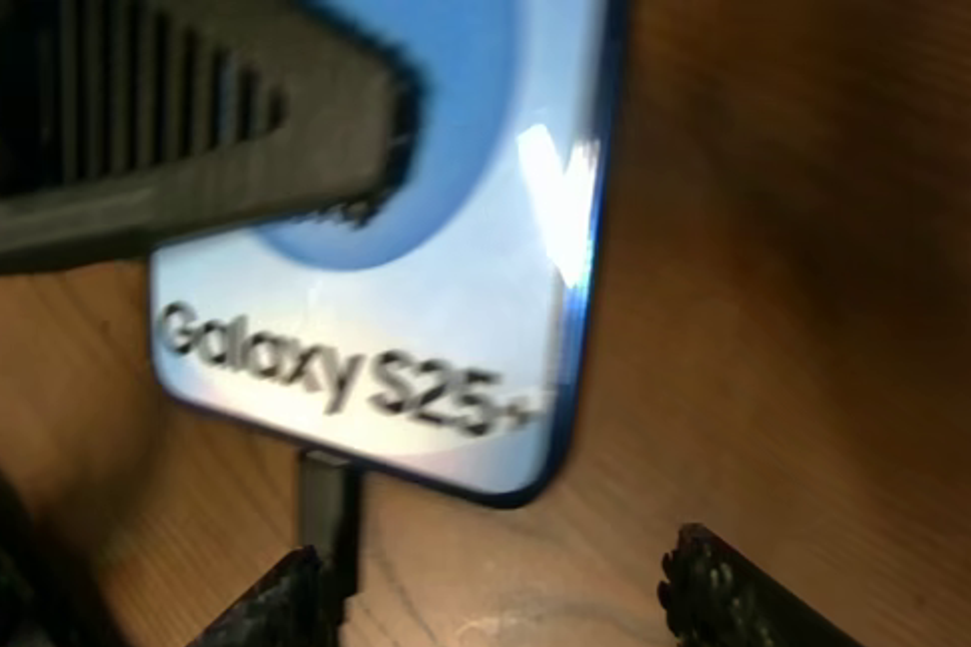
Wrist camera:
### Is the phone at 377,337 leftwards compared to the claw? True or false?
true

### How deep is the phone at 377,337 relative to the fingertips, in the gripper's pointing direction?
8 mm

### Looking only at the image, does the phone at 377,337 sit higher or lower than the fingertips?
higher

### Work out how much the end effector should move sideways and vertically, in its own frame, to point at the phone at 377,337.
13 mm left, 38 mm up

